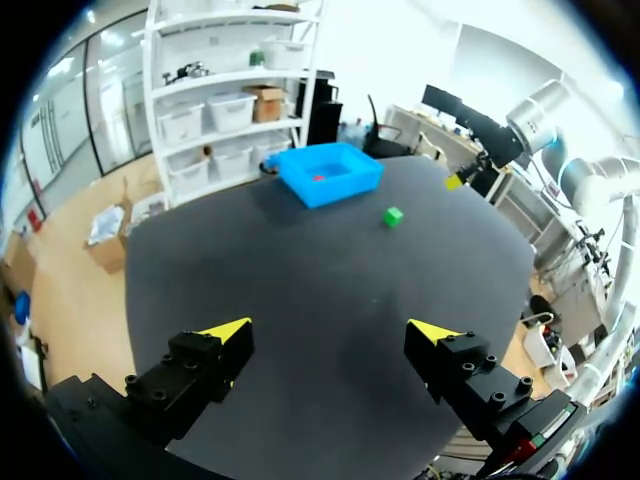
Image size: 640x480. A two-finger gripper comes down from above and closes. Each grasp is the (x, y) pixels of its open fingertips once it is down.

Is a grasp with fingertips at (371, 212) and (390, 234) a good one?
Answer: No

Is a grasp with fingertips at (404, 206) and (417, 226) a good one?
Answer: No

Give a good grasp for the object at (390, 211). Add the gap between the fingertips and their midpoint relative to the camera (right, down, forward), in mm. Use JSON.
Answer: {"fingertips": [[383, 209], [402, 229]], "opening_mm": 74, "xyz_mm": [148, -59, 476]}

